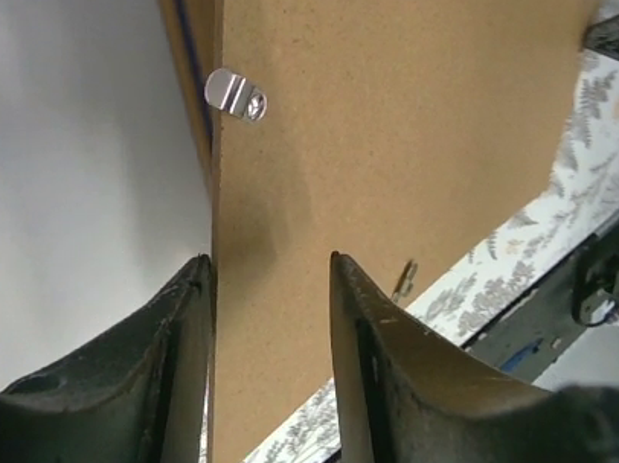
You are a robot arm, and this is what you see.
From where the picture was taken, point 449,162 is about 25.3 centimeters away.
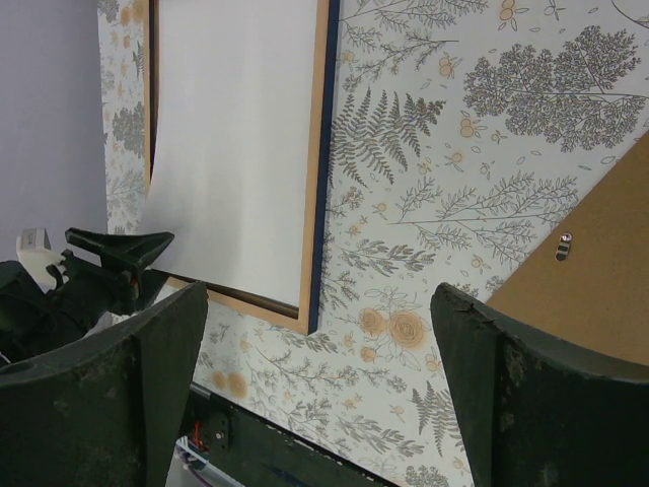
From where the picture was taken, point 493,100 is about 33.6 centimeters away.
